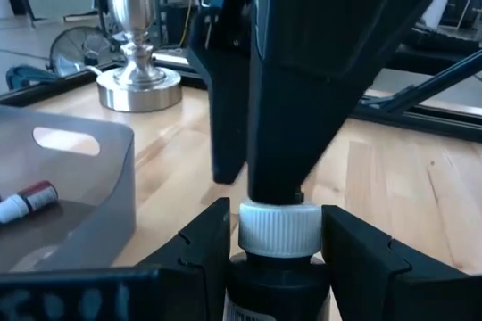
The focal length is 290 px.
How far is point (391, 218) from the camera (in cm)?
27.5
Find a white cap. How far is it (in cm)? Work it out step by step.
Location: (279, 226)
Edge pixels: (278, 258), (280, 205)
Apparent size = √((280 − 278)² + (258 − 205)²) = 53 px
Real size ≈ 1.5 cm
Depth = focal length × real size / apparent size = 290 × 1.5 / 53 = 8.2 cm
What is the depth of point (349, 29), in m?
0.07
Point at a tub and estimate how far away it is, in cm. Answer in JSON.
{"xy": [56, 180], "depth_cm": 24.8}
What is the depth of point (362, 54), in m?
0.07
